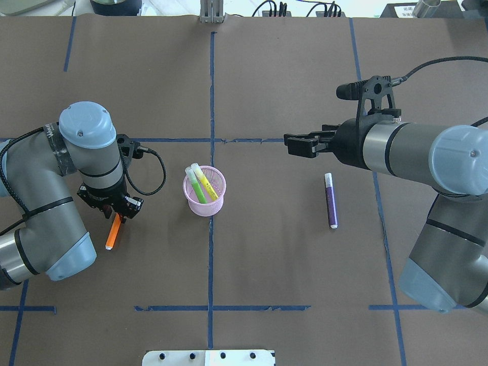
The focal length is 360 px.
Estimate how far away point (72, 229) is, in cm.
53.0
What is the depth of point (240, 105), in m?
0.935
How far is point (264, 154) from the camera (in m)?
0.888
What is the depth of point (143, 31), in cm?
102.2
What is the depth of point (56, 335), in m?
0.736
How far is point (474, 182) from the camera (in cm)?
38.6
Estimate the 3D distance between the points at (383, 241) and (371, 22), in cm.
64.5
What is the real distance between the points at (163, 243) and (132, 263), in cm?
8.1
